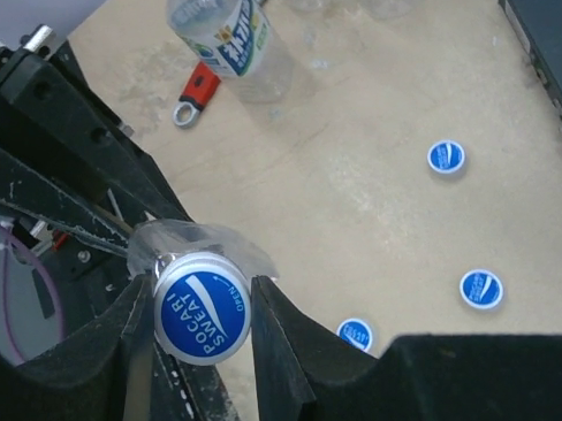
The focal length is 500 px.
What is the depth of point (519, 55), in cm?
43.0
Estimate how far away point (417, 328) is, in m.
0.397
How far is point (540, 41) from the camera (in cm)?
38.4
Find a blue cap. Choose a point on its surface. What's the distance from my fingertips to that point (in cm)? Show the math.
Where the fingertips would meet: at (204, 284), depth ≈ 14.6 cm
Blue cap: at (203, 308), depth ≈ 12.9 cm
Ahead = object depth − fingertip depth = 12.9 − 14.6 = -1.7 cm
Right of the fingertips ≈ 0.0 cm
Down from the fingertips ≈ 0.2 cm
Distance = √(ahead² + right² + down²) = √((-1.7)² + 0.0² + 0.2²) = 1.7 cm
